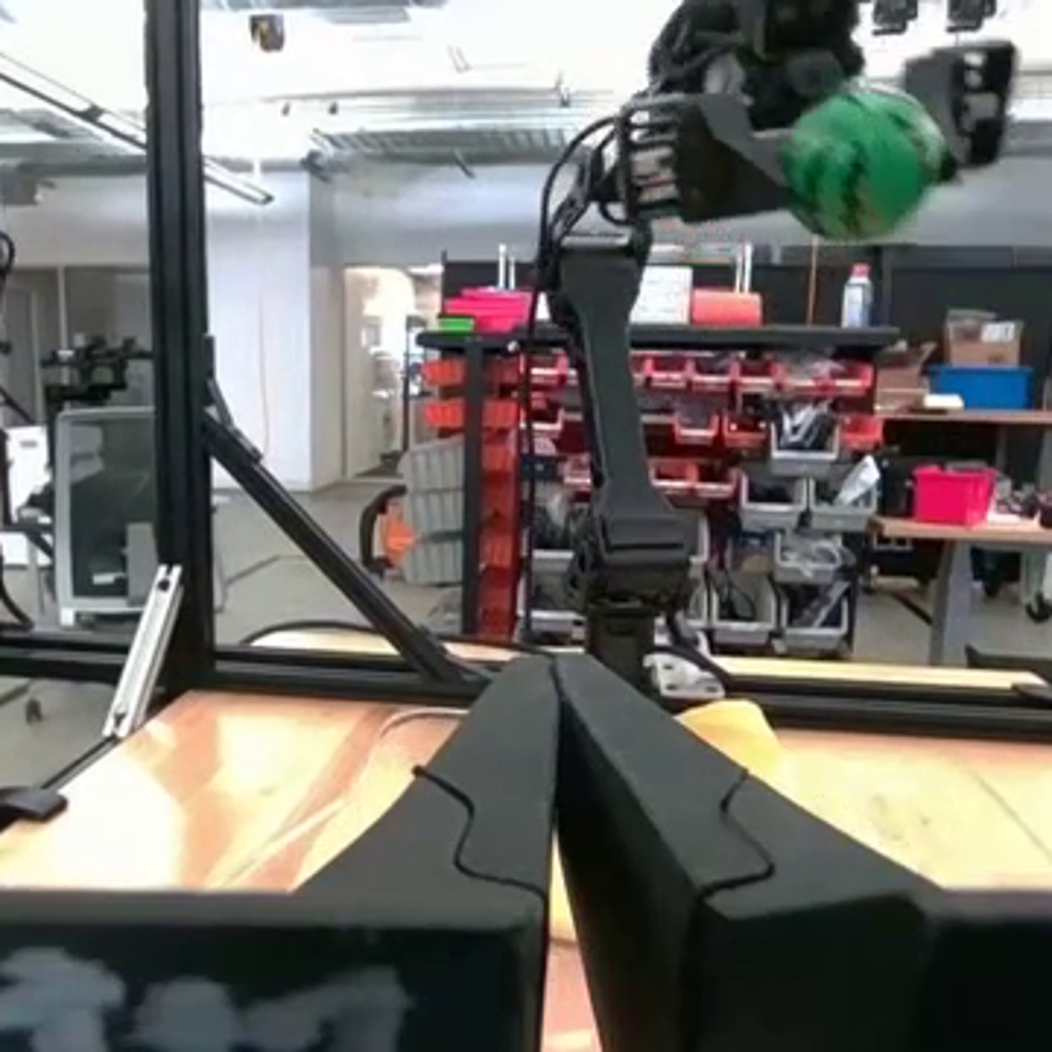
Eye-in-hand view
Operator: Planning a pinch grasp: is the green ball narrower than the 1.4 inches finger gap? Reply YES or NO.
Robot: NO
Operator: How far away does the green ball sit from the point where this was shot? [inches] A rough figure will do.
Robot: 15 inches
